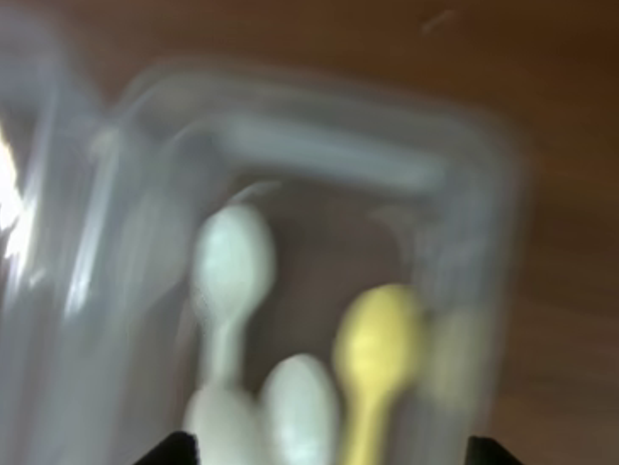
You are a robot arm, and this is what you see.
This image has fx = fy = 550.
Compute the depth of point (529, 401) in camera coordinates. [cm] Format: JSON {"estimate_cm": 25.5}
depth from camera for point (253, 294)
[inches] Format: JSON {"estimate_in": 10.4}
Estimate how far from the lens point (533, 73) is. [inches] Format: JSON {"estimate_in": 10.7}
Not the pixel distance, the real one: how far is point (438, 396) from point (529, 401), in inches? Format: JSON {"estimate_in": 1.7}
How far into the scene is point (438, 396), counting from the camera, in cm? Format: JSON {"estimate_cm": 25.9}
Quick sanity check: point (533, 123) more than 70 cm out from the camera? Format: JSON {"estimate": false}
